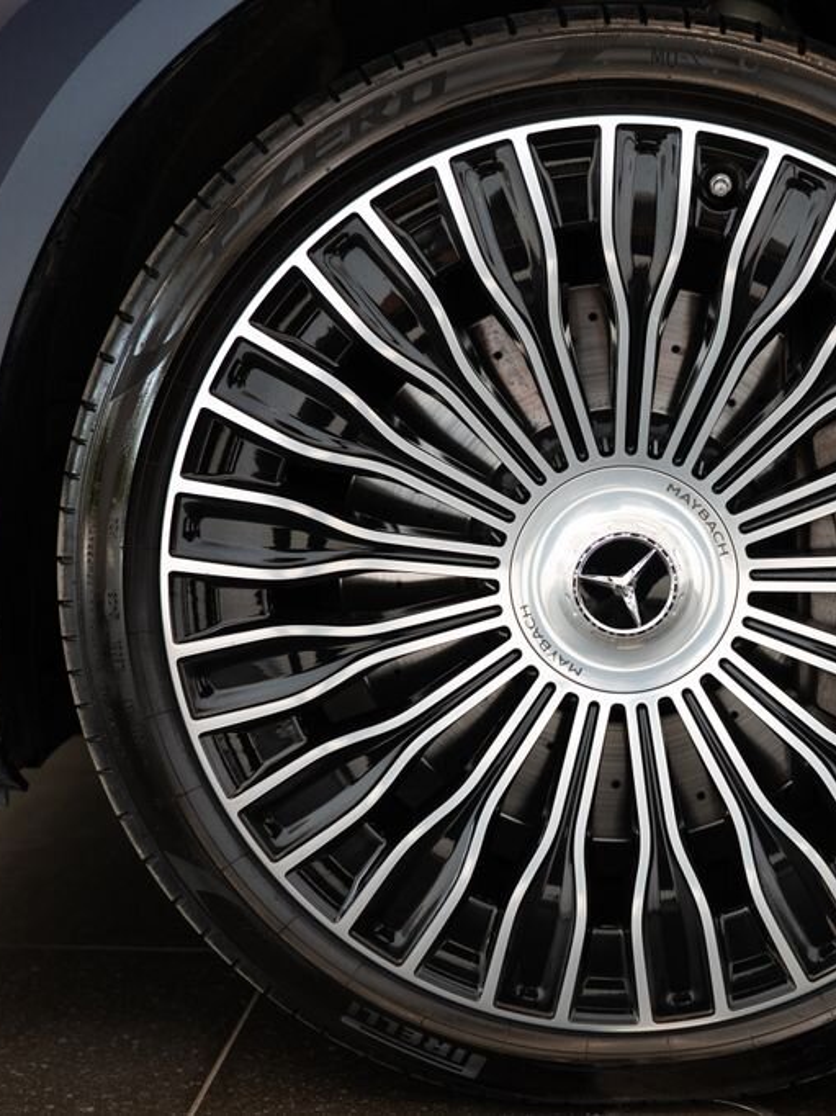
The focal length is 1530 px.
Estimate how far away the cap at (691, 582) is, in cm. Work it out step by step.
Opposite edges: (509, 573), (741, 573)
Real size ~ 14.7 cm
Size in pixels = 741 - 509 = 232 px
Depth = focal length * real size / size in pixels = 1530 * 14.7 / 232 = 96.9 cm
